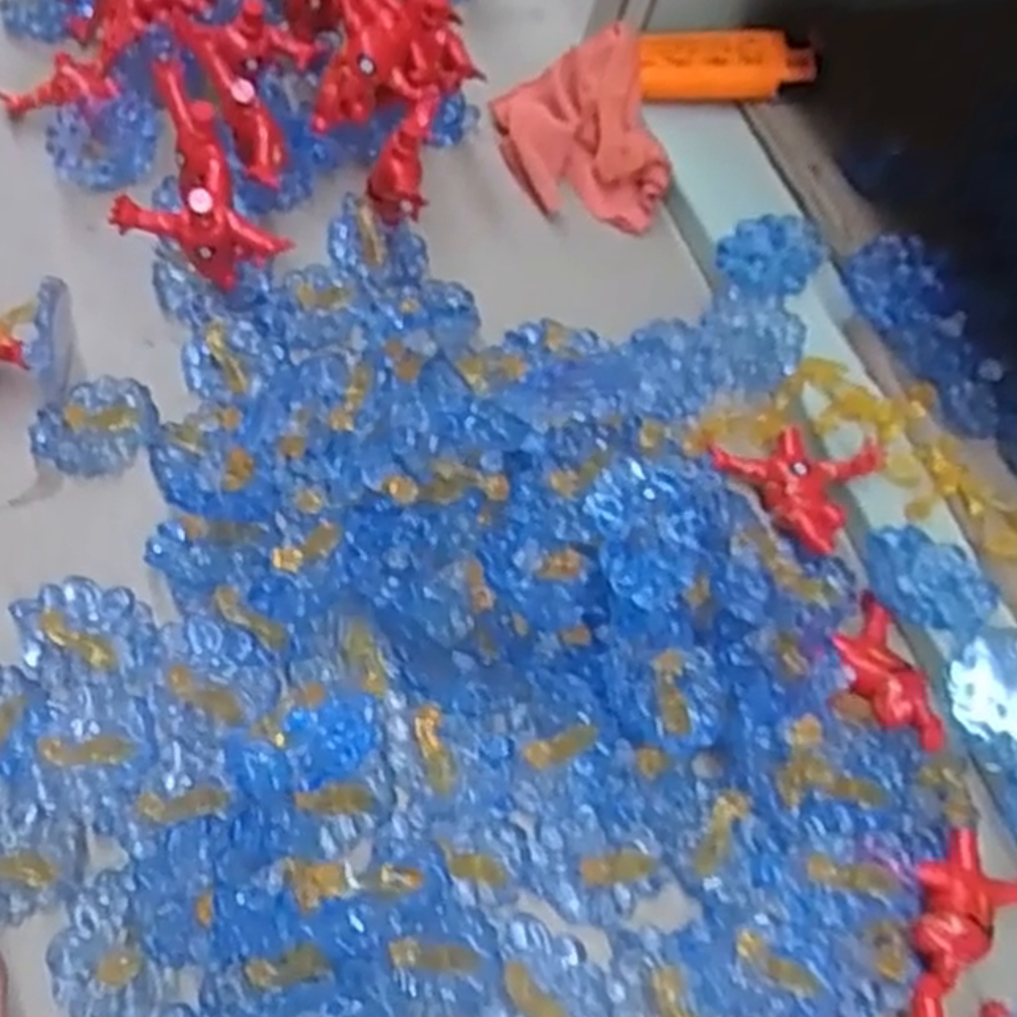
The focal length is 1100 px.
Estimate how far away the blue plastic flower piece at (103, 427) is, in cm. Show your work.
Endpoints: (30, 428), (160, 428)
True span ~ 3.8 cm
Apparent span = 160 - 30 = 130 px
Distance from the camera = focal length * true span / apparent span = 1100 * 3.8 / 130 = 32.2 cm
